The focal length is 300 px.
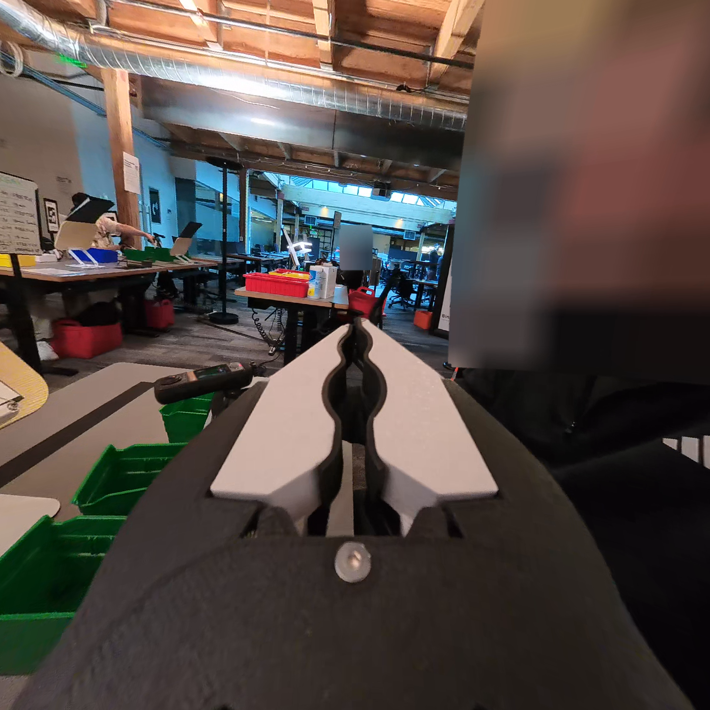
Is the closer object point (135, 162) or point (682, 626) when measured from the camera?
point (682, 626)

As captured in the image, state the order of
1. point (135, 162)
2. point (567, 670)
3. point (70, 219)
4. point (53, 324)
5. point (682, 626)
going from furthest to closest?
1. point (135, 162)
2. point (53, 324)
3. point (70, 219)
4. point (682, 626)
5. point (567, 670)

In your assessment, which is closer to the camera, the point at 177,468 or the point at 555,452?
the point at 177,468

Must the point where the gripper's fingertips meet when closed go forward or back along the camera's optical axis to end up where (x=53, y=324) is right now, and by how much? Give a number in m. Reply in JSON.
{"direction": "forward", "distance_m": 2.193}

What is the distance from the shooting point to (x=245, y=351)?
3.08 metres

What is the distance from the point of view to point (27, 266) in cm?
200.8

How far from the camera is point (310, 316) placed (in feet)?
9.96

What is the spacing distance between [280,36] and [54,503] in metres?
4.72

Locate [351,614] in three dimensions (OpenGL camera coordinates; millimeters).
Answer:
(0, -38, -43)

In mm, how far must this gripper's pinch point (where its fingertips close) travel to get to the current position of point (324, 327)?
2603

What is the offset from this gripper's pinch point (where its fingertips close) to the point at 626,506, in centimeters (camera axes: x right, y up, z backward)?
(22.2, -13.9, -9.2)

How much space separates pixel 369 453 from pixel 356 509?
53.7 centimetres

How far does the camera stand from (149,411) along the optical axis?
729 mm

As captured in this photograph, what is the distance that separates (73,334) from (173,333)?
999 millimetres

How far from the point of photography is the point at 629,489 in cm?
24.7

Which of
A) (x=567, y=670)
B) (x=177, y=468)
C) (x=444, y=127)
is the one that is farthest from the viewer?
(x=444, y=127)

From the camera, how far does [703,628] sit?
0.19 meters

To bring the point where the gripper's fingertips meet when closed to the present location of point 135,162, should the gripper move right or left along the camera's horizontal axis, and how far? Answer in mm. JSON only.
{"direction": "left", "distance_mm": 2822}

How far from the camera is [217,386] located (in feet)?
1.34

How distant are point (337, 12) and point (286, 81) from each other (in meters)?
0.82

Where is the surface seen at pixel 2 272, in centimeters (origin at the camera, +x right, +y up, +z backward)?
(-215.7, 50.6, -182.4)

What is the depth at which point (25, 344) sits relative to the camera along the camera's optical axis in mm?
1986

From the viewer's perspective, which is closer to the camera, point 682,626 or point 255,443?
point 255,443

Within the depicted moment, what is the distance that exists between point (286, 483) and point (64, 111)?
310.59 inches

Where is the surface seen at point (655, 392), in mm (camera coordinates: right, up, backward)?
(254, -31, -252)

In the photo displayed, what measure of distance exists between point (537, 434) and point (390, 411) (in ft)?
1.13

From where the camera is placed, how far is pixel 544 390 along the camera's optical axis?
0.35m
